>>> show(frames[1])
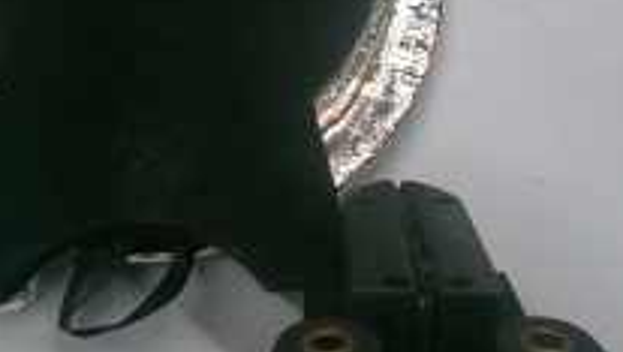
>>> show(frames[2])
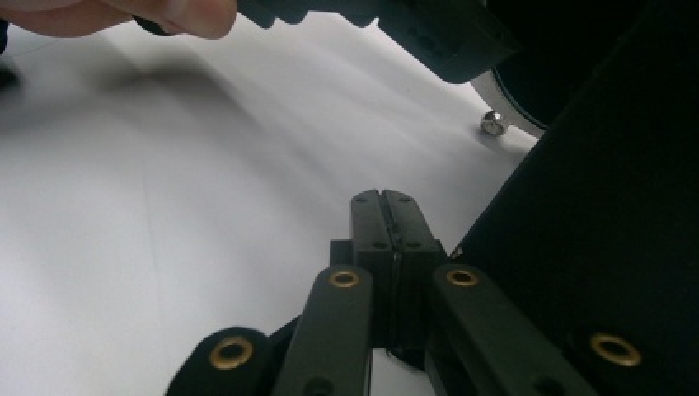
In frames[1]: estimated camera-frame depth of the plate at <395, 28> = 15 centimetres
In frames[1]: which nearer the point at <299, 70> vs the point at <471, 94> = the point at <299, 70>
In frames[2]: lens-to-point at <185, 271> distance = 12 centimetres
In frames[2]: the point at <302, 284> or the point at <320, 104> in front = the point at <302, 284>
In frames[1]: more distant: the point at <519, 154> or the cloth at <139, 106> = the point at <519, 154>
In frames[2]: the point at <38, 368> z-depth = 10 centimetres
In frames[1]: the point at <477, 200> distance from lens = 13 centimetres
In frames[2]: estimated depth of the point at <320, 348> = 5 centimetres
